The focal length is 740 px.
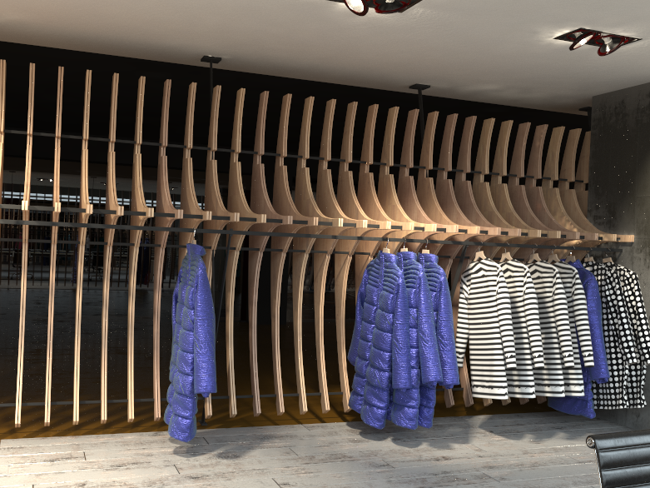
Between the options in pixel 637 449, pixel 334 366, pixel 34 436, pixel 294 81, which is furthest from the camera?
pixel 334 366

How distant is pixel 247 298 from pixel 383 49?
7.90 m

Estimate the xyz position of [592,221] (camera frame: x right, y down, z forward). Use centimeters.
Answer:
(234, -19, 646)

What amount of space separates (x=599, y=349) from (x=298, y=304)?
2305 mm

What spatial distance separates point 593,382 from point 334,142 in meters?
6.21

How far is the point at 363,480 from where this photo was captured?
170 inches

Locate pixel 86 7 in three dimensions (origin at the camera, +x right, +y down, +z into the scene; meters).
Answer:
(-1.47, -1.47, 4.57)

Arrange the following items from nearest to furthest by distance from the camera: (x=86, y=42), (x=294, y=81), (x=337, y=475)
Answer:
(x=337, y=475) < (x=86, y=42) < (x=294, y=81)

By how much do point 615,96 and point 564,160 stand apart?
0.76 m

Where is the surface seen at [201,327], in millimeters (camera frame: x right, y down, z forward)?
(-753, 511, 4503)

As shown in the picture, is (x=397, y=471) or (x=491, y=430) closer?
(x=397, y=471)

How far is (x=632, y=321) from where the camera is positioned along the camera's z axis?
5.71 m

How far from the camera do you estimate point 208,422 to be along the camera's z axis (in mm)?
5580

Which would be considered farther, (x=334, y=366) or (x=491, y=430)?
(x=334, y=366)

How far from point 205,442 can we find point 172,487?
0.93 meters

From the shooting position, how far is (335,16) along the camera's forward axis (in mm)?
4551

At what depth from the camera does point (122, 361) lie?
8108 millimetres

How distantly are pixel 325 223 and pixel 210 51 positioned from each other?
159cm

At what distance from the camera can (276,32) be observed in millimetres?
4943

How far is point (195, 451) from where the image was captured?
4.75 meters

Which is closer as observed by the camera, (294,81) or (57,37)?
(57,37)

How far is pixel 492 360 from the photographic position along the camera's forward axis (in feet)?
17.6

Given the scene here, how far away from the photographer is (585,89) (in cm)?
627
